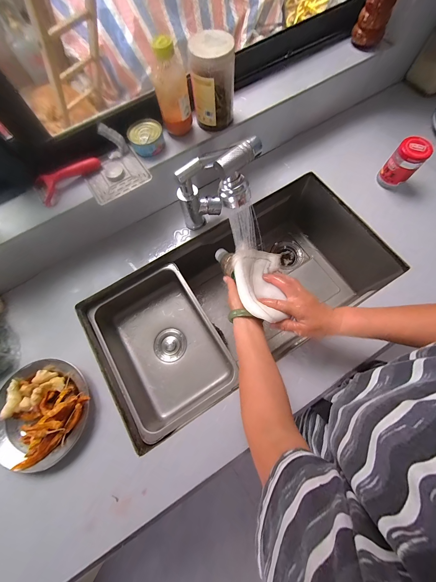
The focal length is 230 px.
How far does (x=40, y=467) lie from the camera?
0.397m

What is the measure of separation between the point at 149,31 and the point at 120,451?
8.922 feet

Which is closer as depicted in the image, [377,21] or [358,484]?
[358,484]

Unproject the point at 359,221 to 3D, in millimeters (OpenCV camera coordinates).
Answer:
(356, -175, 568)

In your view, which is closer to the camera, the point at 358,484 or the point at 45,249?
the point at 358,484

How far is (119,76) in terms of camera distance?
1.878 metres

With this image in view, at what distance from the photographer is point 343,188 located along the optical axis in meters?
0.604

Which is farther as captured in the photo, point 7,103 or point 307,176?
point 307,176

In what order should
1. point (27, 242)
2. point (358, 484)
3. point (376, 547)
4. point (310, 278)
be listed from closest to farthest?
point (376, 547), point (358, 484), point (27, 242), point (310, 278)

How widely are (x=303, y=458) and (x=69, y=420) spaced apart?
430mm

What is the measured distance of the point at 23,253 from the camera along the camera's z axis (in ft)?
1.699

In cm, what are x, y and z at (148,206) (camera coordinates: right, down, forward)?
(-17.8, -21.5, 57.3)

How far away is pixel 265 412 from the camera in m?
0.315

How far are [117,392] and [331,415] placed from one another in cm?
41.2

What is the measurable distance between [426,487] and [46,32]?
7.055ft

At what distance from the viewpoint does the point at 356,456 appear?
0.674ft

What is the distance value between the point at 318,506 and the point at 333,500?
0.51 inches

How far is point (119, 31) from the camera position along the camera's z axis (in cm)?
168.9

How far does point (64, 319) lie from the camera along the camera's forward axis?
643 millimetres

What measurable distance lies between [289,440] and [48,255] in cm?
62.3

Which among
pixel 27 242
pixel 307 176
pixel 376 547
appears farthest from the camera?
pixel 307 176

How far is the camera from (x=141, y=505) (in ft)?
1.294

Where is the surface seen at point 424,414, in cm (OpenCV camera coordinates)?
(16.7, 9.9, 18.2)
